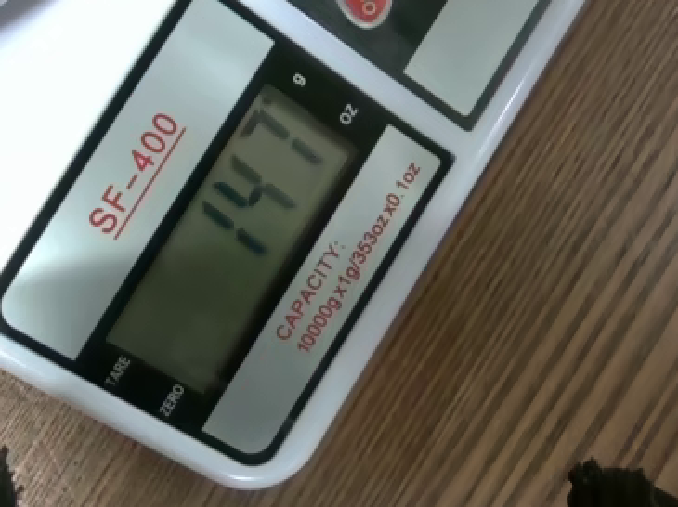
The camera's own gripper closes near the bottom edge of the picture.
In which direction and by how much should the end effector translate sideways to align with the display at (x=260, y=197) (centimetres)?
0.8 left
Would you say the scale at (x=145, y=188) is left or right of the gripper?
left
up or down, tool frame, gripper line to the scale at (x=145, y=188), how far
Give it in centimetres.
4.2 up
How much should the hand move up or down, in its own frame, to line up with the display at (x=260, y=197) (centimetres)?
3.9 up
